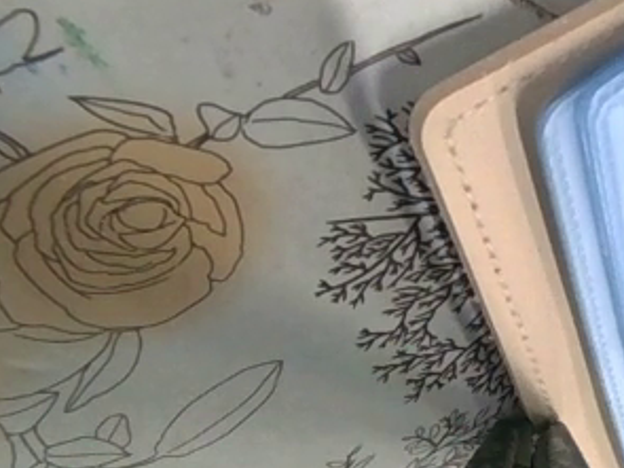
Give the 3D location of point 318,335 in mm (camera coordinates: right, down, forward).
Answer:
(1, 13, 122)

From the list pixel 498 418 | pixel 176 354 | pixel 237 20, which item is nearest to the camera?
pixel 237 20

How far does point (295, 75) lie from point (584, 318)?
50mm

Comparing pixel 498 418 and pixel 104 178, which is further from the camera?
pixel 498 418

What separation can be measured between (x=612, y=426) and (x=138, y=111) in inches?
3.32

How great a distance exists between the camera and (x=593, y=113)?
99 millimetres

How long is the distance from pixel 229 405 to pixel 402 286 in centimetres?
2.8

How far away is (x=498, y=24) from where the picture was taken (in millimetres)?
102

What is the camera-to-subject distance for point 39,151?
9.9 cm

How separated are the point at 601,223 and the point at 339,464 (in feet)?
0.184

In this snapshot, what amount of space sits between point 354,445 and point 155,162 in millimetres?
56

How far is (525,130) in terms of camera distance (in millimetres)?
104

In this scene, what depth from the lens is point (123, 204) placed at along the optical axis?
10.4cm

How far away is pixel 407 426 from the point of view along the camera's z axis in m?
0.137

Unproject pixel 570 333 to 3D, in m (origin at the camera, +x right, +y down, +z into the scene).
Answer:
(0.036, 0.014, 0.124)

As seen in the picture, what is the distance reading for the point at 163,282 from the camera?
0.366 feet

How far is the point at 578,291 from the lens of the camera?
11.5 cm

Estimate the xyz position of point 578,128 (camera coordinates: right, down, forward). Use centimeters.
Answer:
(3.0, -1.2, 10.1)

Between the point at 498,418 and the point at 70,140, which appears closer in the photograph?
the point at 70,140

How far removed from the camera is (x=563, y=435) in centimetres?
12.6

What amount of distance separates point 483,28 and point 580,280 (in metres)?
0.034

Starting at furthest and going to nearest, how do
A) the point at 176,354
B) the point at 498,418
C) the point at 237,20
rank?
the point at 498,418 → the point at 176,354 → the point at 237,20
